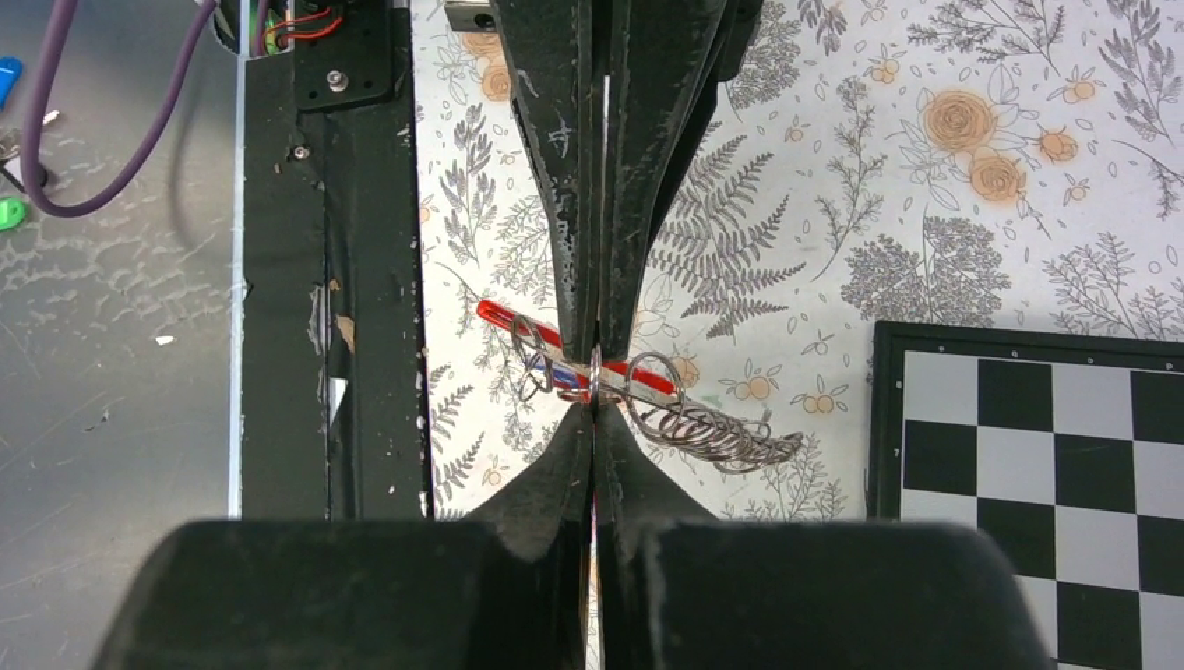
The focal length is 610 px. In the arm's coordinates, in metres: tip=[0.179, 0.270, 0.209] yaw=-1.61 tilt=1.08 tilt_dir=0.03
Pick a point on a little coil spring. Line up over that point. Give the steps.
Little coil spring: at (725, 440)
Where the gripper would land: (647, 445)
Offset right in the picture ≈ 0.044 m
Offset up in the picture ≈ 0.002 m
Picture right, in the arm's axes = (cos(yaw), sin(yaw)) = (cos(-1.61), sin(-1.61)) = (-0.039, -0.999)
Picture up, in the arm's axes = (-sin(yaw), cos(yaw)) = (0.999, -0.039)
Move = offset right * picture right + offset up * picture up = 0.044 * (-0.039, -0.999) + 0.002 * (0.999, -0.039) = (0.000, -0.044) m
Goal = tip + move = (0.179, 0.270) + (0.000, -0.044) = (0.179, 0.226) m
Distance to move = sqrt(0.000^2 + (-0.044)^2) = 0.044 m
Lined up to begin with (within 0.02 m)? 0.044 >= 0.02, so no
